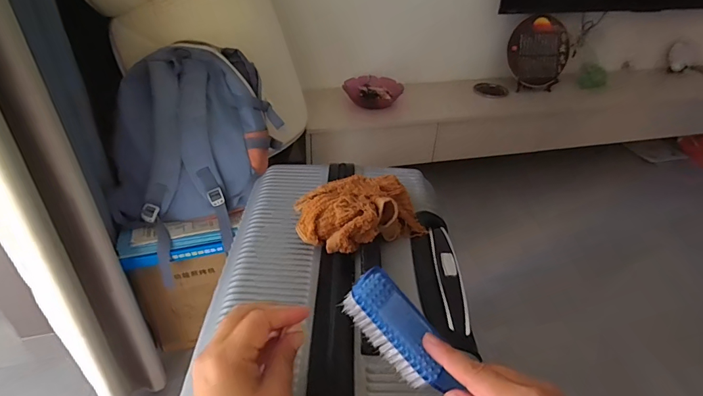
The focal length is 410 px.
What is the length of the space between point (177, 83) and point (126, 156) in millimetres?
208

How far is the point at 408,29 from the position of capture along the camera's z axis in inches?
69.38

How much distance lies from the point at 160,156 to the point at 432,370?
806 millimetres

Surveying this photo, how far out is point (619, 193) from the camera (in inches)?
66.91

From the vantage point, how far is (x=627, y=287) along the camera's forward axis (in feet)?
4.98

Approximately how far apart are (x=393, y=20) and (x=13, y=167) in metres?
1.53

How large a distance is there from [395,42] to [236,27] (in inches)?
33.35

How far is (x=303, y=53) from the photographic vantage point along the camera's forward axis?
1.69 meters

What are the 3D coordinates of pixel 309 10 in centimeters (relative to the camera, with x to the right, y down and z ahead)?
(-16.5, -73.2, 161.1)

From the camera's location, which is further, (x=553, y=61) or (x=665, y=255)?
(x=553, y=61)

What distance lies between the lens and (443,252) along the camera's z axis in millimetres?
474

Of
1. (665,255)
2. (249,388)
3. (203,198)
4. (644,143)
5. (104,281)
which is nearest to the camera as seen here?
(249,388)

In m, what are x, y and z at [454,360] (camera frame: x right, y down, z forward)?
(0.073, 0.115, 0.292)

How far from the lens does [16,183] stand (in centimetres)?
58.1

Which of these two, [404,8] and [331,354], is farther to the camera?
[404,8]

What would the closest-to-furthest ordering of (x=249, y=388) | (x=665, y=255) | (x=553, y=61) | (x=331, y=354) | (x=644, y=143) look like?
(x=249, y=388) < (x=331, y=354) < (x=665, y=255) < (x=553, y=61) < (x=644, y=143)

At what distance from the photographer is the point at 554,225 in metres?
1.67

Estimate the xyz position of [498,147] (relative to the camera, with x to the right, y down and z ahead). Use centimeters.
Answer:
(62.2, -21.3, 175.0)

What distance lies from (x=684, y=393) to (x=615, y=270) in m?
0.43

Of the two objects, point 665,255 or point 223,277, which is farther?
point 665,255

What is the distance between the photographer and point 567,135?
1.76 meters

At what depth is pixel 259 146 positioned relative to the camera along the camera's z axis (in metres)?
0.99

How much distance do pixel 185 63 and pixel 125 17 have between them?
17.5 centimetres
